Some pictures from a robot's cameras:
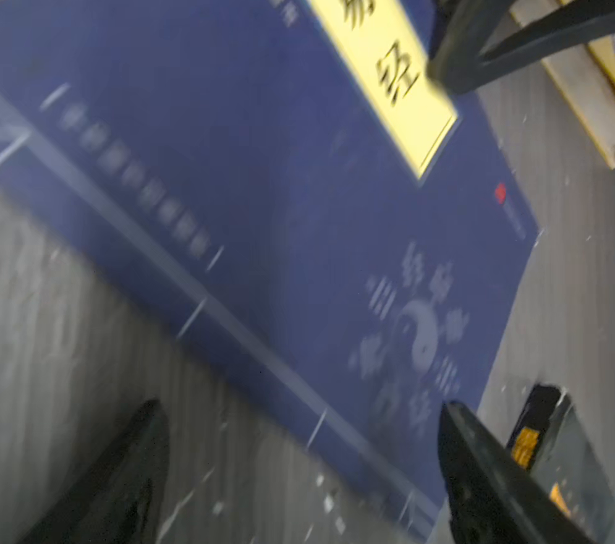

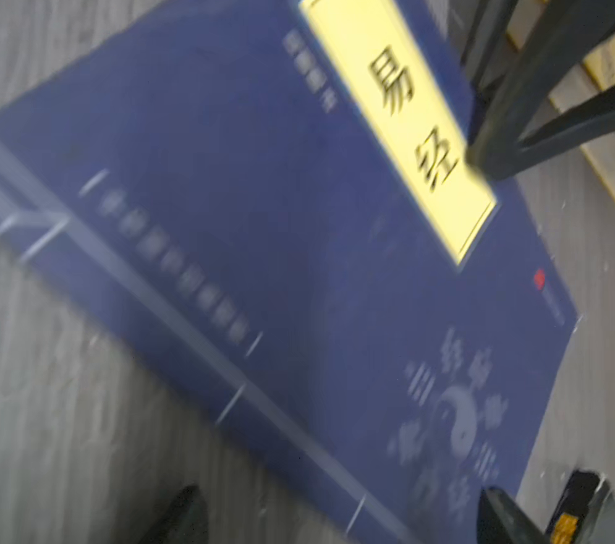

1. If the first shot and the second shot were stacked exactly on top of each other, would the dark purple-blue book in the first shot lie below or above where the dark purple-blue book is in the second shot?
Above
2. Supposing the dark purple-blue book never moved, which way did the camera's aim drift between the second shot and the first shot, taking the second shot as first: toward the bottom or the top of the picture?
The bottom
